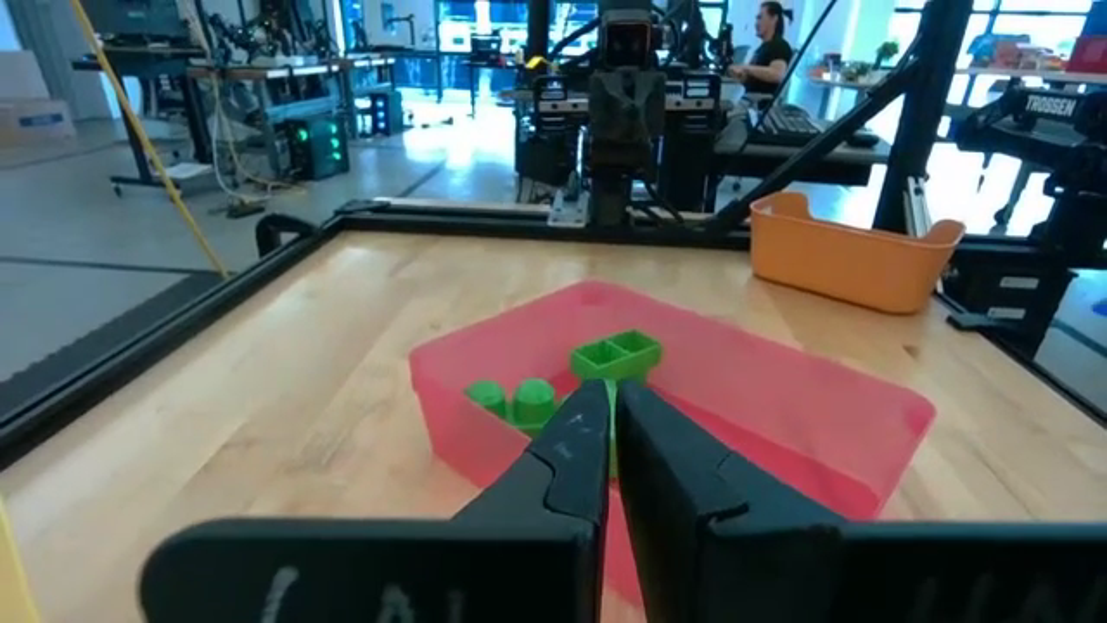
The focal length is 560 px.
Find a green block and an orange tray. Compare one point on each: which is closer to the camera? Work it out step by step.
Green block: pixel (620, 357), depth ≈ 40.1 cm
Orange tray: pixel (874, 269), depth ≈ 55.6 cm
Comparison: 40.1 < 55.6
Closer to the camera: green block
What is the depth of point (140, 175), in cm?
427.5
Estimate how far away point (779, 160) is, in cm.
108.8
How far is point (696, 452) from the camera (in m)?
0.075
